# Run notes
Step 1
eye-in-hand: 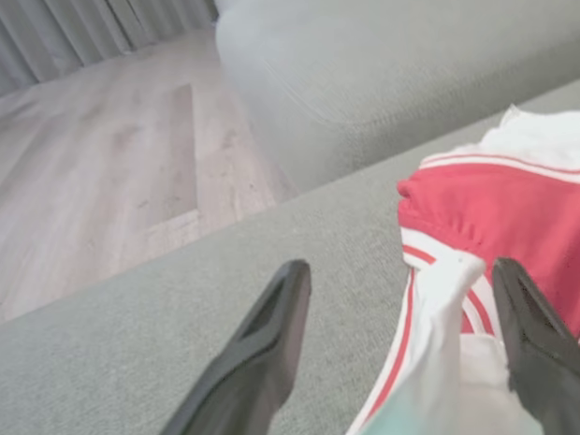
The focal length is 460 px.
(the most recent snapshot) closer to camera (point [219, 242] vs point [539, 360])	point [539, 360]
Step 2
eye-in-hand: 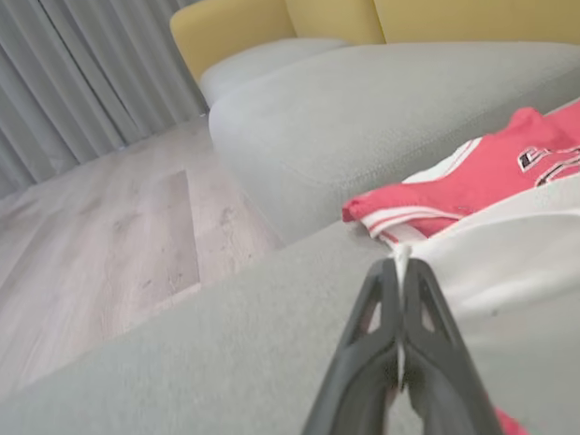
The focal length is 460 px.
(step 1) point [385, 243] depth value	24cm
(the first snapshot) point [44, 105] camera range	282cm
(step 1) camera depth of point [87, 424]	23cm
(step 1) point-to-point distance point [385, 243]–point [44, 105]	297cm
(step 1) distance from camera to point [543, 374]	7cm
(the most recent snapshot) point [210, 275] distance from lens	129cm
